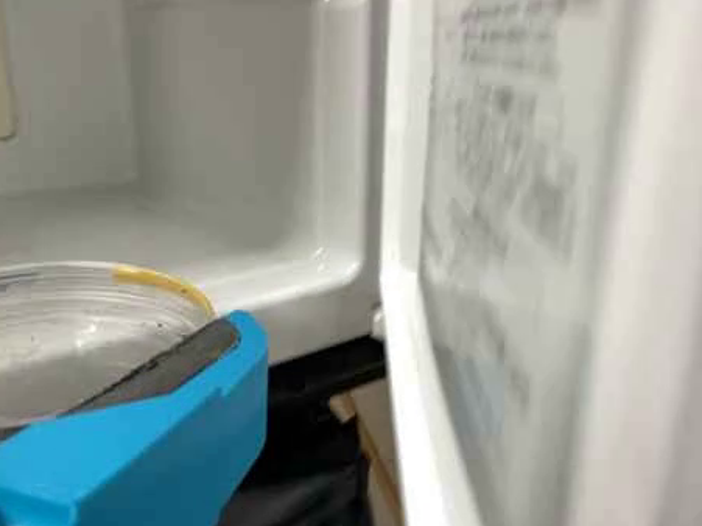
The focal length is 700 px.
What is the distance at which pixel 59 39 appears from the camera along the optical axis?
1.474 ft

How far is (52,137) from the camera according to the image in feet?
1.527

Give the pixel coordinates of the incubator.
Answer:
(246, 89)

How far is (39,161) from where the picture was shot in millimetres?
466

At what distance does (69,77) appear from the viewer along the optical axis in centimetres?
45.9

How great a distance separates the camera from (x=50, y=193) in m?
0.465

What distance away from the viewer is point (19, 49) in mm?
439

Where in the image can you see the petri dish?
[3,352]

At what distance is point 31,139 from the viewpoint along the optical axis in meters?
0.459

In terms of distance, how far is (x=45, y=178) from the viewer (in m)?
0.470
